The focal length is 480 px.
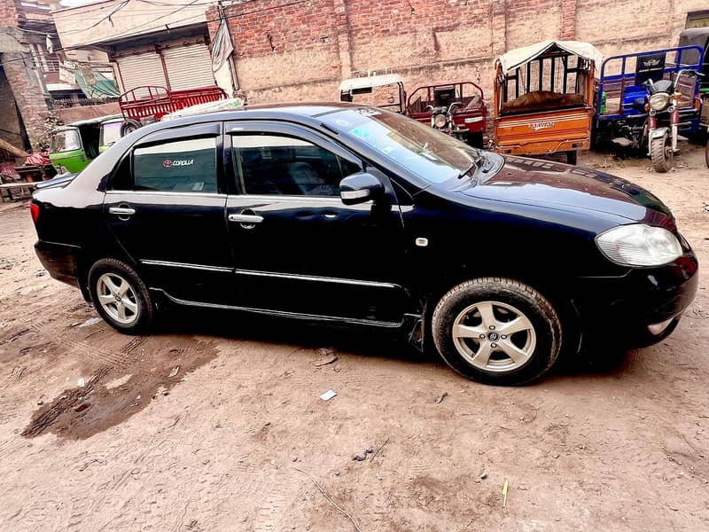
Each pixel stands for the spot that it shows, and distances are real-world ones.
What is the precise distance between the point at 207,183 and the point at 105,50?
67.6 feet

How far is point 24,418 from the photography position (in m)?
3.21

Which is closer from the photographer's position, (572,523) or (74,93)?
(572,523)

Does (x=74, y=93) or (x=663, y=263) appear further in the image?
(x=74, y=93)

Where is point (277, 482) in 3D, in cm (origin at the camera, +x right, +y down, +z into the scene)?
(-38, 107, 238)

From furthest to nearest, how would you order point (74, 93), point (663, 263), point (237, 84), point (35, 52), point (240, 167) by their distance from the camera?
point (74, 93) → point (35, 52) → point (237, 84) → point (240, 167) → point (663, 263)

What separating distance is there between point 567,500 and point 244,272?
233cm

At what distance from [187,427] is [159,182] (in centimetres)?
181

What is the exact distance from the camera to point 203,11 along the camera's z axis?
1770 cm

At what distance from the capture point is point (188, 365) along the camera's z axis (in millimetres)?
3582

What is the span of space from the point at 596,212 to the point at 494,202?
535 millimetres

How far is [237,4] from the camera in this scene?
47.5ft

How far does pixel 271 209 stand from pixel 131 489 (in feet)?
5.77

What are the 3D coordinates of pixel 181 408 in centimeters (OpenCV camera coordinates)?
(-111, 91, 307)

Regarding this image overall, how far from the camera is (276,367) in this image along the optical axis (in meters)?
3.41

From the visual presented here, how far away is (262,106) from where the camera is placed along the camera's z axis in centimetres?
358

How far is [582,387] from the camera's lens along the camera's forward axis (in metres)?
2.81

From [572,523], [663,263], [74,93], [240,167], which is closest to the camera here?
[572,523]

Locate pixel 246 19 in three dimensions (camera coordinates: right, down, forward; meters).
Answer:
(-3.27, -7.46, 14.56)

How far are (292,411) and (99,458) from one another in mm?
1098

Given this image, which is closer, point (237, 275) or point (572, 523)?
point (572, 523)

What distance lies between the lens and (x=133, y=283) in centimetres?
383

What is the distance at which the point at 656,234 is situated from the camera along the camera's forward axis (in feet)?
8.43
